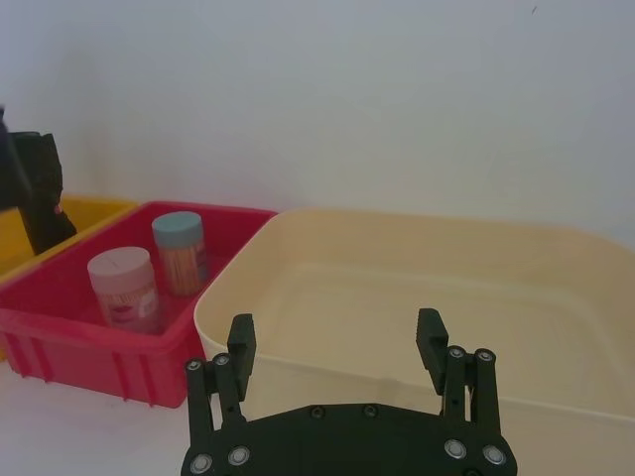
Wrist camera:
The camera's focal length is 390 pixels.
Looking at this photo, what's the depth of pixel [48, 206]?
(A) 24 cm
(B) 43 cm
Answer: (B) 43 cm
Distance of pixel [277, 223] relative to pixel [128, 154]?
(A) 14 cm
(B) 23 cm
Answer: (B) 23 cm
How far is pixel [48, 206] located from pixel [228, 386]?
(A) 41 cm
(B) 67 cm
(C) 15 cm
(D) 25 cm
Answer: (A) 41 cm
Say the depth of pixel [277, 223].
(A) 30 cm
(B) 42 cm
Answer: (B) 42 cm
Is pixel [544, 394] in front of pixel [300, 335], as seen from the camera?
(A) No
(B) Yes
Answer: (B) Yes
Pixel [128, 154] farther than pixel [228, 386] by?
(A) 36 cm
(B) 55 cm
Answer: (A) 36 cm
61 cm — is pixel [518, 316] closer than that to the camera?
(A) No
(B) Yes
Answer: (B) Yes
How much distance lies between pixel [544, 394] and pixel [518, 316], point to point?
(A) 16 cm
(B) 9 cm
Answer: (B) 9 cm
